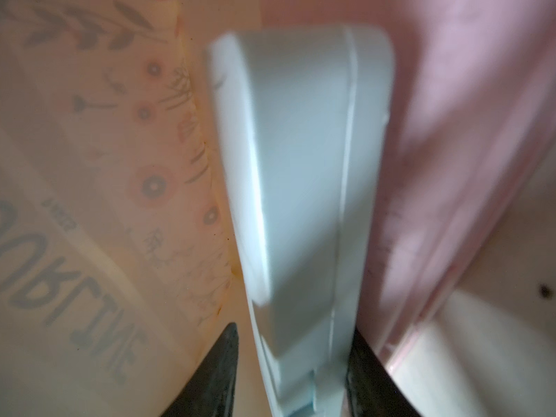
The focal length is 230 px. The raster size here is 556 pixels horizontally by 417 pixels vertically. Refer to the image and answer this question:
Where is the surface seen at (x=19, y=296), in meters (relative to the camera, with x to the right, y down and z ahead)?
(-0.121, 0.038, 0.115)

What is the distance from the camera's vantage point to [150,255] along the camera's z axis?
0.567 feet

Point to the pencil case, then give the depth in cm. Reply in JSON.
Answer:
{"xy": [300, 162], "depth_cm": 4.9}

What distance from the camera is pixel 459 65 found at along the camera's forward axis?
4.7cm

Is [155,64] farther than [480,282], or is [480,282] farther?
[155,64]

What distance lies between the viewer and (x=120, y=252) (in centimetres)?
15.4

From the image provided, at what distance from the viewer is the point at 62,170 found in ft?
0.399

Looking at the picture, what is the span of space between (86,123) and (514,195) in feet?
0.579

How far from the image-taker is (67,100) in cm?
11.6

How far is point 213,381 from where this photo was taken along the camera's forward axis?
67 millimetres

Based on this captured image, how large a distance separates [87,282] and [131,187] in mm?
56

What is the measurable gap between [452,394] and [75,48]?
0.685ft

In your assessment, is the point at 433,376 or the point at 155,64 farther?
the point at 155,64

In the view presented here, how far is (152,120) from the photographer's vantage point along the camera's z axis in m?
0.149

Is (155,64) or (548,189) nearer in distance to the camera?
(548,189)

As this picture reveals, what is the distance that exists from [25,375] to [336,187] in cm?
16.3

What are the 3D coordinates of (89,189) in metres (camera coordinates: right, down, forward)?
(-0.104, -0.010, 0.133)

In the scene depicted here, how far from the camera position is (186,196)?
0.604ft
